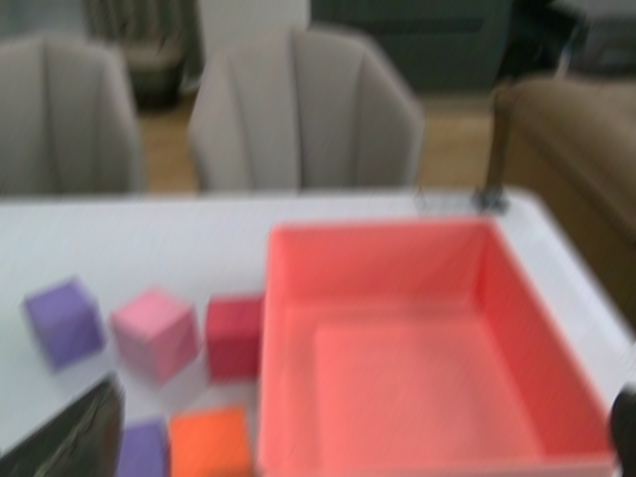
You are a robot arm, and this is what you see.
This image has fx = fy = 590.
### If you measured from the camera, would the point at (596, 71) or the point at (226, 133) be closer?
point at (226, 133)

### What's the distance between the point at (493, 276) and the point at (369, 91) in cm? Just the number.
69.0

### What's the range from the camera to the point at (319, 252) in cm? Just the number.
63.8

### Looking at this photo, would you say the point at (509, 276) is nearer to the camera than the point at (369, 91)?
Yes.

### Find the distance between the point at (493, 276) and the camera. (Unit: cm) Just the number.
61.5

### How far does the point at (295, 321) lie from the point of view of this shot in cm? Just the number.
64.2

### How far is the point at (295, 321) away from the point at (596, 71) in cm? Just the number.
149.9

